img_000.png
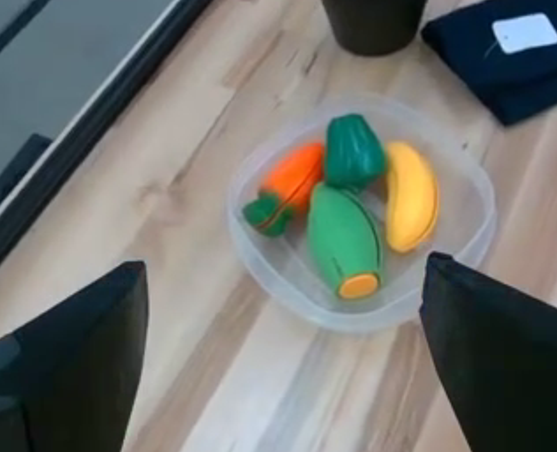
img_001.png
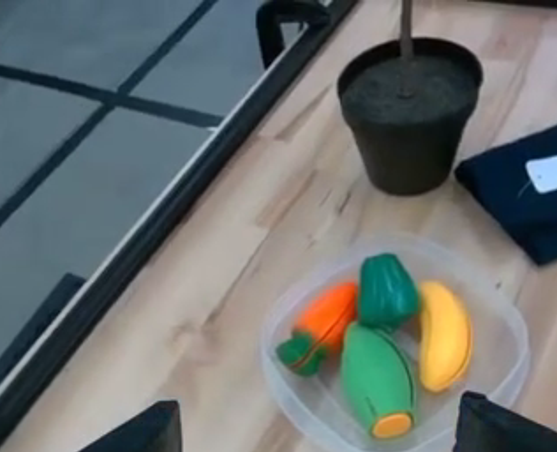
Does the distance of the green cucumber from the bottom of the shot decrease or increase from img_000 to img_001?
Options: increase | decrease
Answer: decrease
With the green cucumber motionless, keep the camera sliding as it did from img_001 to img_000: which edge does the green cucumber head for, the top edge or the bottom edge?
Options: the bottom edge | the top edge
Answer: the top edge
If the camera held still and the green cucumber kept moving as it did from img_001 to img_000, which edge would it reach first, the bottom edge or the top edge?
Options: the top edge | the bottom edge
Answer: the top edge
